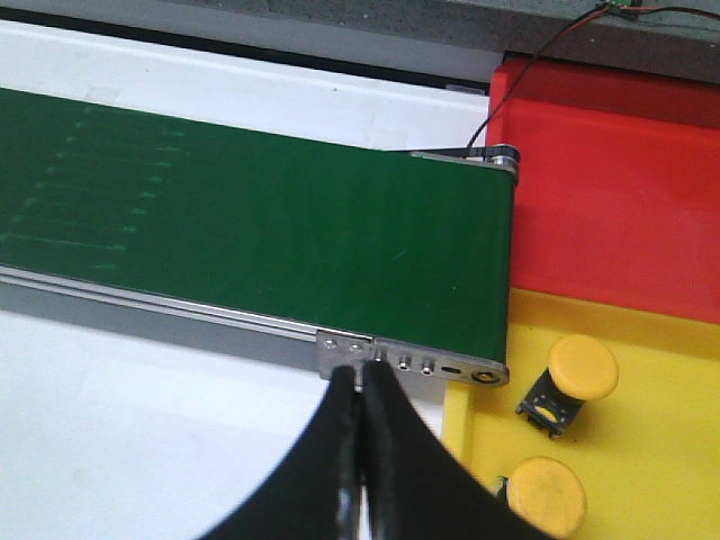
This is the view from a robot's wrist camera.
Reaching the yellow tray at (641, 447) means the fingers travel 7.0 inches to the right, 6.7 inches down and 7.8 inches forward.
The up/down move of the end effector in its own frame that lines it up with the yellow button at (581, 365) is 3.7 inches down.
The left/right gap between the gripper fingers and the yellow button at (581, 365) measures 4.7 inches to the right.
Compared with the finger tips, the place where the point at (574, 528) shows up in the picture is lower.
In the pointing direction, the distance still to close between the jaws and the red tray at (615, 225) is 13.6 inches.
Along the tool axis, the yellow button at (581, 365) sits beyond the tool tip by 6.7 inches.
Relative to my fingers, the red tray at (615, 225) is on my right.
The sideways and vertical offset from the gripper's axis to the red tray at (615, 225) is 8.2 inches to the right and 2.6 inches down.
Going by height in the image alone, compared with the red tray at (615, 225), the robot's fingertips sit lower.
